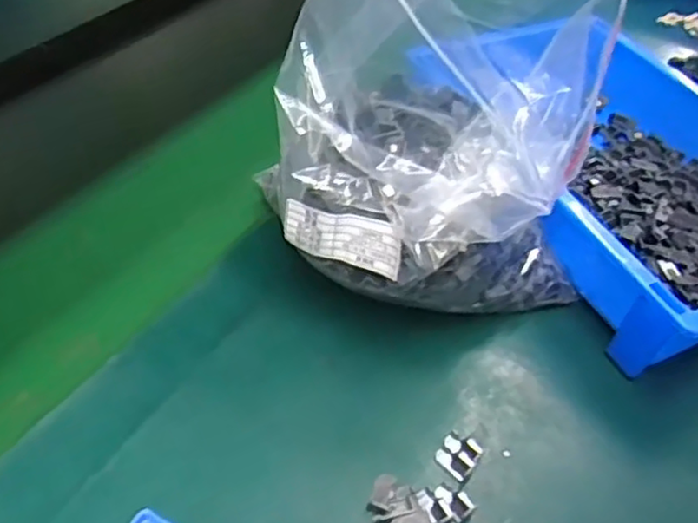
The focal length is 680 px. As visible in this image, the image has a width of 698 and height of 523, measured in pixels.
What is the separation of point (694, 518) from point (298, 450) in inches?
8.59

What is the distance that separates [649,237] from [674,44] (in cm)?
41.8

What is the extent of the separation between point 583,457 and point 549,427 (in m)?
0.024

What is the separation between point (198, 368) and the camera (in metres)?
0.409

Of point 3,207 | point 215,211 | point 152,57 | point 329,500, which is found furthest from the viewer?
point 152,57

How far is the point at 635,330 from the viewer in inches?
17.02

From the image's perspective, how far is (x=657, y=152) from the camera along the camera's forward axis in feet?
1.853

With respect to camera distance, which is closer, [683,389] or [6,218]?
[683,389]

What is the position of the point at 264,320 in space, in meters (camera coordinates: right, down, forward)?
(-0.054, 0.037, 0.433)

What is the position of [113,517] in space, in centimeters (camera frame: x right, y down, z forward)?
(-12.1, 13.0, 35.6)

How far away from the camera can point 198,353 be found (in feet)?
1.361

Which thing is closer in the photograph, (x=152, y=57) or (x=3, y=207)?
(x=3, y=207)

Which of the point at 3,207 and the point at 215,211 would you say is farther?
the point at 3,207

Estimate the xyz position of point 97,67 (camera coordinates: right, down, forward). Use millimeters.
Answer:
(-247, -191, 649)

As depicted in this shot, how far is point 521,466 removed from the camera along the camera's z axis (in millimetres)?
396

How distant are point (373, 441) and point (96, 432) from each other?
0.154 metres

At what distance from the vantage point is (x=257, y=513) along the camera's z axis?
37.1 cm

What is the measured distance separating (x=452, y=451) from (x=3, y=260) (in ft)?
1.098

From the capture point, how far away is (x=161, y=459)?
0.378m

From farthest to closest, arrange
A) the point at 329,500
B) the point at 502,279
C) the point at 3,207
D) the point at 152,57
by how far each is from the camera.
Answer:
the point at 152,57 → the point at 3,207 → the point at 502,279 → the point at 329,500

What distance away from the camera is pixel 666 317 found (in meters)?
0.398

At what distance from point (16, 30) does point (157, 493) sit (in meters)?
1.023

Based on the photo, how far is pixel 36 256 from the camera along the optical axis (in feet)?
1.590
